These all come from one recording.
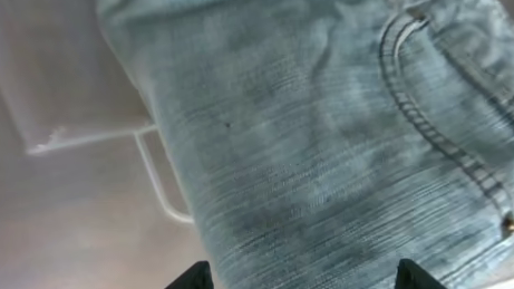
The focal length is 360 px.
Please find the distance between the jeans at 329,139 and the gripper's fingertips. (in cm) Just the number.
5.5

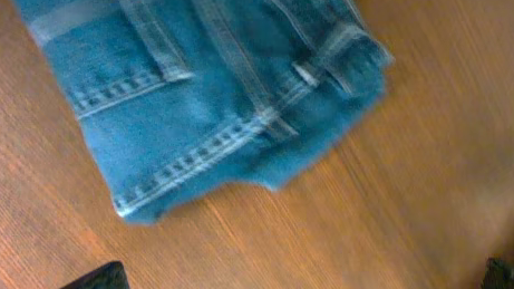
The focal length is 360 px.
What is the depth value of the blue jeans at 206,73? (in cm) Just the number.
21.2

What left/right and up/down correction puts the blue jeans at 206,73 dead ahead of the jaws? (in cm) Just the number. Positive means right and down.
-5.8, -2.0

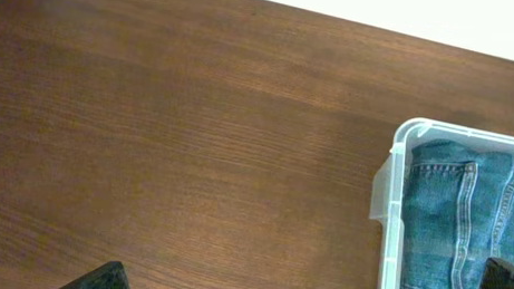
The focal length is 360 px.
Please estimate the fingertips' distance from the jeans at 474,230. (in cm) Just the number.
31.0

